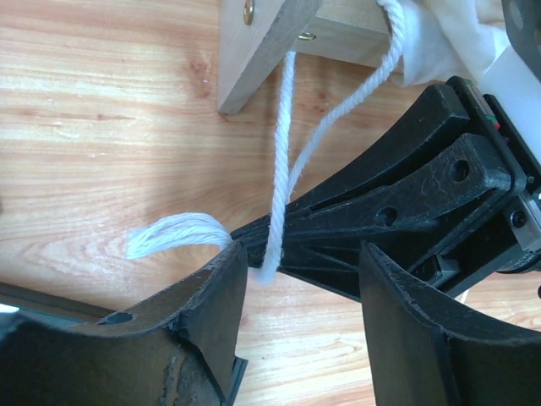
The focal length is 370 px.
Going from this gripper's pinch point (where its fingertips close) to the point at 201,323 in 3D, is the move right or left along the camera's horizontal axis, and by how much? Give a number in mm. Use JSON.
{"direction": "left", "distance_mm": 29}

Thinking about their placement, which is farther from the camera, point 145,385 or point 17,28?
point 17,28

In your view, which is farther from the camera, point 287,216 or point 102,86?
point 102,86

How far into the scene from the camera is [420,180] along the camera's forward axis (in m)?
0.13

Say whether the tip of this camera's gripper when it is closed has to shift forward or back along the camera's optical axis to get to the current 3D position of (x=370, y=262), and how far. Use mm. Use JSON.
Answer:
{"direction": "back", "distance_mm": 28}

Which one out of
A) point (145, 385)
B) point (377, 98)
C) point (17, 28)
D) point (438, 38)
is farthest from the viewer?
point (377, 98)

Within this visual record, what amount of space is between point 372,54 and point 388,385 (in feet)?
0.52

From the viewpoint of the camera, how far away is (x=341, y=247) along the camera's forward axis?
0.551ft

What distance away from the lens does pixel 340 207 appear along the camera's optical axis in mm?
154

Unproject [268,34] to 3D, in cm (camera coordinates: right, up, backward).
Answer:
(-0.1, 6.3, -13.8)

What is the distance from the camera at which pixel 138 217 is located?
241 mm

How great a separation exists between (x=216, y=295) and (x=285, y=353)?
19.2 centimetres

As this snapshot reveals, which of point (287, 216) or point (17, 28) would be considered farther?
point (17, 28)

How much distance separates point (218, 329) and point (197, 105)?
18.7cm

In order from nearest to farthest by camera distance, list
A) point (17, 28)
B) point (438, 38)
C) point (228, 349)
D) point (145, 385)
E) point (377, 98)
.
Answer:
point (145, 385) → point (228, 349) → point (438, 38) → point (17, 28) → point (377, 98)

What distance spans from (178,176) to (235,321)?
0.14 m

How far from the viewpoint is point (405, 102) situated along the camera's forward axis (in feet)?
0.99

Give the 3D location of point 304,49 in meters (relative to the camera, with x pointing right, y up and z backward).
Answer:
(0.018, 0.080, -0.190)

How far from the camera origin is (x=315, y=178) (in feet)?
0.91

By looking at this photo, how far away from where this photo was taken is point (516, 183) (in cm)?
11.3

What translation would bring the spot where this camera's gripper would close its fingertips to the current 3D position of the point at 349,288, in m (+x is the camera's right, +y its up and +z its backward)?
(0.027, -0.025, -0.034)

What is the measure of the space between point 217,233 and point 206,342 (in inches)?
3.41

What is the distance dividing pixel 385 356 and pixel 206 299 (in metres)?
0.05

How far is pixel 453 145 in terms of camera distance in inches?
4.89

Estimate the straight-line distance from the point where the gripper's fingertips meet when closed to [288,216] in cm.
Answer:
2.3

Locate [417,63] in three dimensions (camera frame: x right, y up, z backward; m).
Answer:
(0.070, 0.066, -0.168)

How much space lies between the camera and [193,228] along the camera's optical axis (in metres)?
0.17
